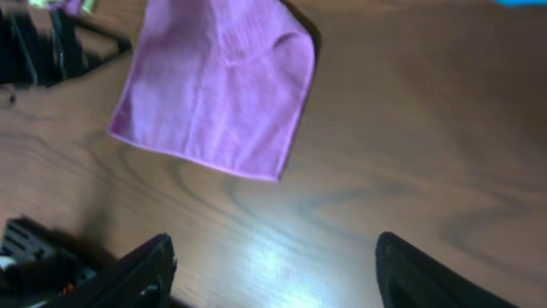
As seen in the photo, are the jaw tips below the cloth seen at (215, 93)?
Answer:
Yes.
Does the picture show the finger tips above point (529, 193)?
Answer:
No.
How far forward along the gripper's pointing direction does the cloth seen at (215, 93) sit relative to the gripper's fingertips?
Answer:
About 0.295m.
